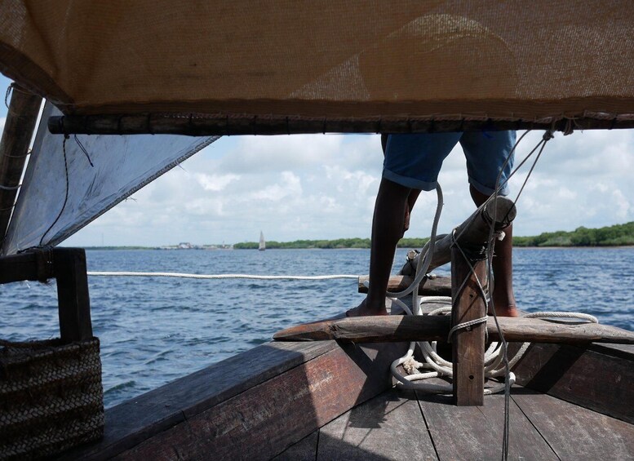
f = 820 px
Query: How far is the wooden post seen at column 467, row 335 beyond the point at column 245, row 5 as seen from the camera? Roughly is fine.
Result: around 3 feet
Query: How far are the wooden post seen at column 467, row 335 and the white rope seen at column 222, row 276 from each other? Roughly is fine.
Result: around 7 feet
Query: Would you say the white rope seen at column 222, row 276 sits under 9 feet away from the camera? Reply YES or NO.
Result: NO
Query: What's the camera depth reading for the point at column 392, row 366? Roughly is fine.
Result: around 10 feet
Query: In this image, is the point at column 313, row 26 over 3 feet away from the camera? Reply YES or NO.
Result: YES
Query: Determine the distance from the point at column 188, row 4 to the point at column 392, row 366. Roughly is fine.
Result: around 5 feet
Query: Is the separation between the point at column 188, row 4 and the camera under 9.4 feet? Reply YES or NO.
Result: YES
